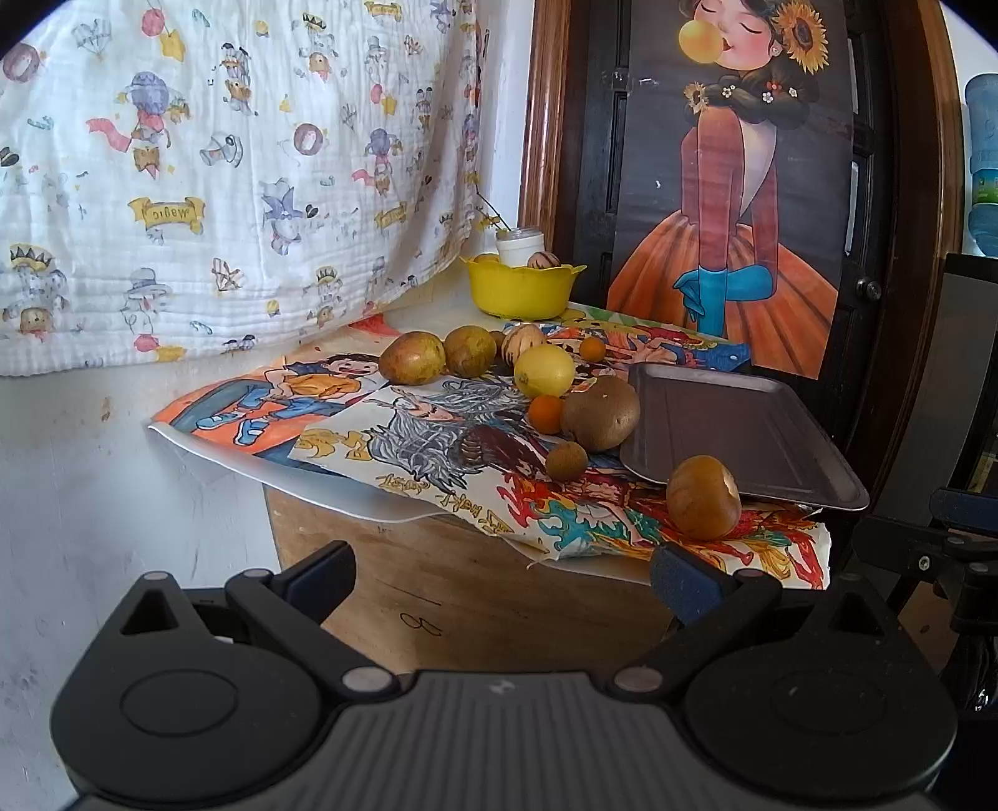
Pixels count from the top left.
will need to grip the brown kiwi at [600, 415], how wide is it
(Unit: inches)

2.4

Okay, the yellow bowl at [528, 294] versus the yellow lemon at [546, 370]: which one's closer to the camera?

yellow lemon

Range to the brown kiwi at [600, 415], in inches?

12.8

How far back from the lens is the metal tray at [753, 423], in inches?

16.7

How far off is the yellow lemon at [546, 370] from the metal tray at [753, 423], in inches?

8.8

